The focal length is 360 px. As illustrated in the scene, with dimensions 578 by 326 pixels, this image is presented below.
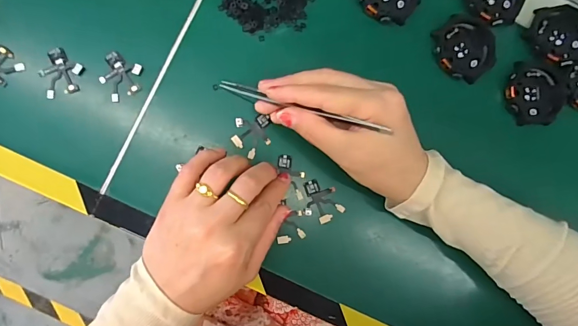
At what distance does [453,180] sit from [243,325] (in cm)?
32.2

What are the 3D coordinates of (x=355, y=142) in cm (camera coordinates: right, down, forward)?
(4.3, -1.4, 24.3)

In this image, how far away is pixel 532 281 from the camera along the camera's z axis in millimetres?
279

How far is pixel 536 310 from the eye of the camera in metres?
0.298

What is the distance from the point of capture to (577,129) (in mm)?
464

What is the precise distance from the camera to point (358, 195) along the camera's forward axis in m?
0.301

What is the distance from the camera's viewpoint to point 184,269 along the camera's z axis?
240mm

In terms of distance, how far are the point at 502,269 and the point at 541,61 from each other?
0.182m

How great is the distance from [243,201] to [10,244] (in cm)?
103.0

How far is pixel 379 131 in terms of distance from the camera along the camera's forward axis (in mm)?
237

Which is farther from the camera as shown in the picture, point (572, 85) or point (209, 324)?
point (209, 324)

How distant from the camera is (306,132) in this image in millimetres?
248

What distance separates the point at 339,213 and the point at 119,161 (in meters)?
0.180

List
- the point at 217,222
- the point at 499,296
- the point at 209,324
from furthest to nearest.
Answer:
the point at 209,324 > the point at 499,296 > the point at 217,222

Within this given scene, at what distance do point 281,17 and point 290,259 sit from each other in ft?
0.644

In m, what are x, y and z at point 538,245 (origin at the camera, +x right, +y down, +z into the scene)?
(0.176, 0.059, 0.270)

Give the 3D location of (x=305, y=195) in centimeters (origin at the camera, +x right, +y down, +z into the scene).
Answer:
(1.2, 2.6, 29.5)

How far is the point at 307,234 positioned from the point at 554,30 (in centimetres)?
27.8

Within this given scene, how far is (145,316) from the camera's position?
243 mm

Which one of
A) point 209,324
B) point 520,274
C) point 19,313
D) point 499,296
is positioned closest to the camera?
point 520,274

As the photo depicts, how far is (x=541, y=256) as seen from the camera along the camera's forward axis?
27.1 cm

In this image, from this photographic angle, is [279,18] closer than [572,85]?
Yes
